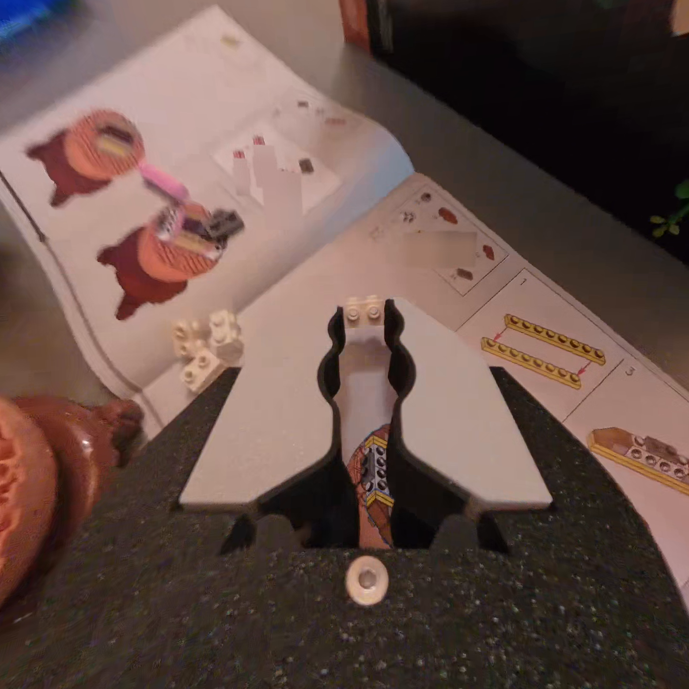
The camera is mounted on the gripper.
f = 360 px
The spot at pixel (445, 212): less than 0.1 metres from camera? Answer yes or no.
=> no
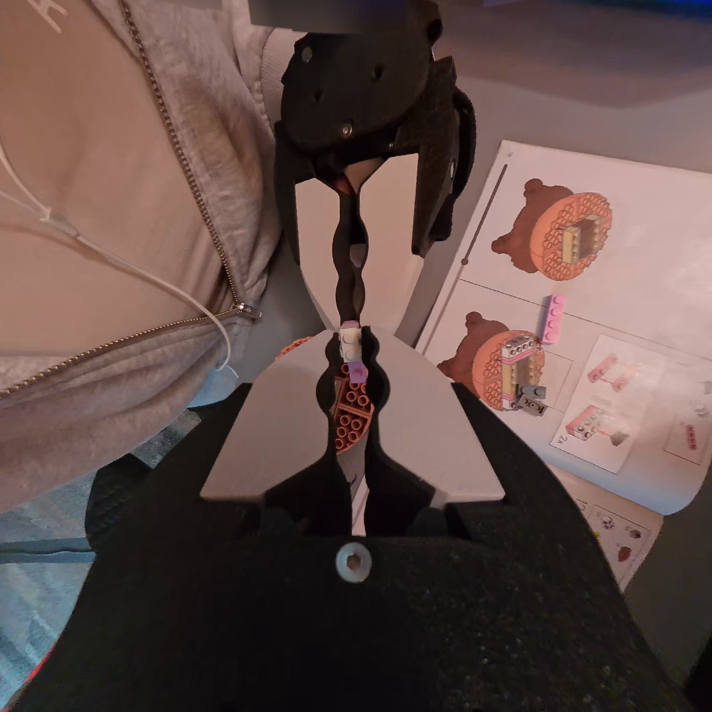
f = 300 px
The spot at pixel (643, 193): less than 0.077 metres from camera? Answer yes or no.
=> no
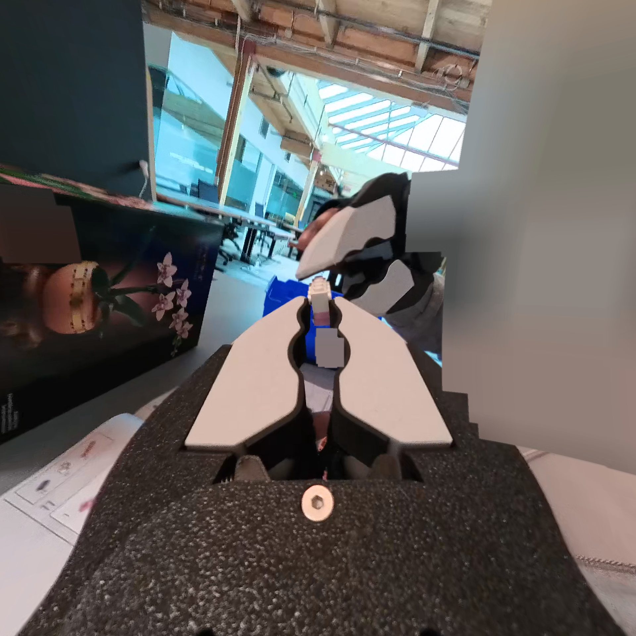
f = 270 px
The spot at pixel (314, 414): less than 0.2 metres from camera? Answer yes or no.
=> no
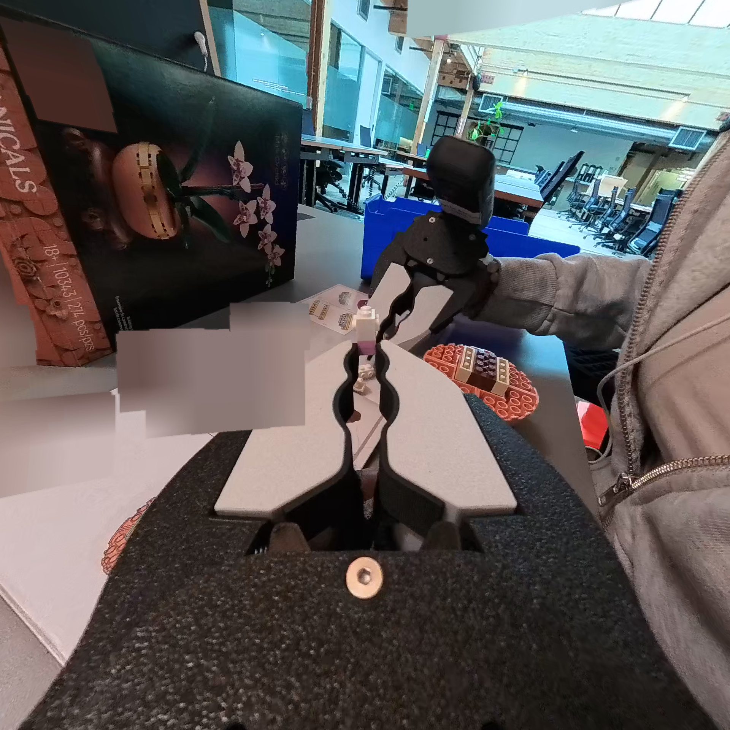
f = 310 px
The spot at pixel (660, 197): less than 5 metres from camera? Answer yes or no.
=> yes
